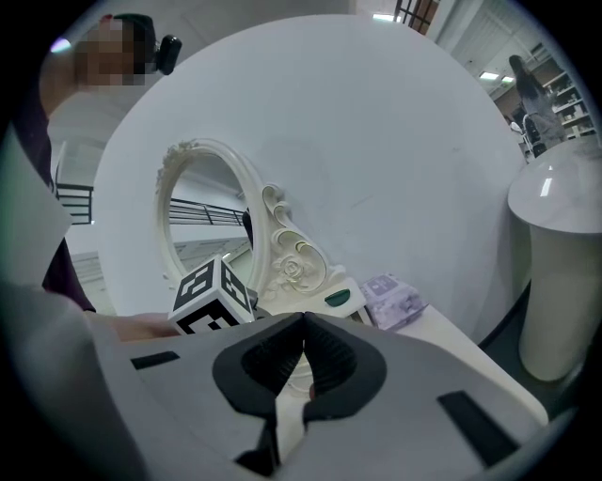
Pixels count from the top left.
the surface at [333, 139] z distance from camera (mm) = 368
sensor-to-surface at [262, 205] distance (mm) = 369
est. distance the surface at [387, 276] to the surface at [278, 229] (mm) = 301
